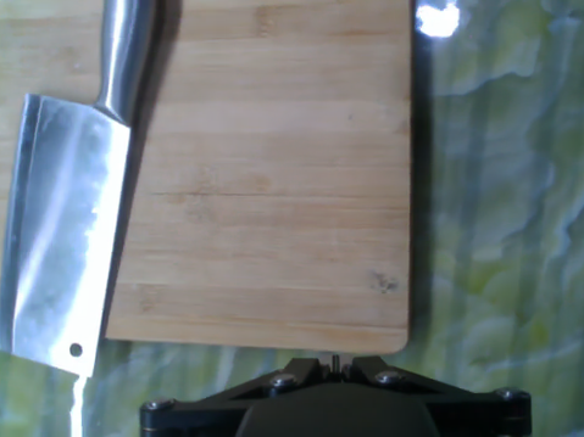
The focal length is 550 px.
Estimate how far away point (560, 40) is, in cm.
34.0
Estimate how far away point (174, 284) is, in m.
0.367
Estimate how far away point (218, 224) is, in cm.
36.1
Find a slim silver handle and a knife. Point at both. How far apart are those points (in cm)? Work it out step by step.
Slim silver handle: at (121, 73), depth: about 35.3 cm
Knife: at (76, 134), depth: about 37.0 cm
Offset across the image: about 5.2 cm
Depth offset = 37.0 - 35.3 = 1.7 cm
Total distance = sqrt(offset across the image^2 + depth offset^2) = sqrt(5.2^2 + 1.7^2) = 5.5 cm
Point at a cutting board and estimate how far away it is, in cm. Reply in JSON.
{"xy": [265, 262], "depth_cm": 35.6}
